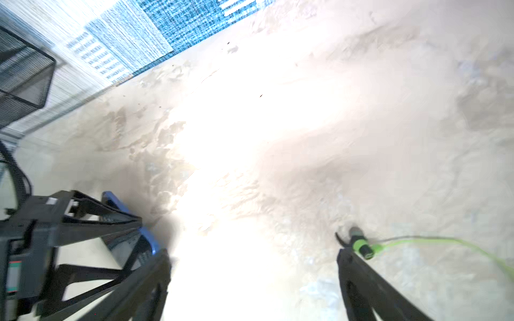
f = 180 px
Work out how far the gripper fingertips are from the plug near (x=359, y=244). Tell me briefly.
4 inches away.

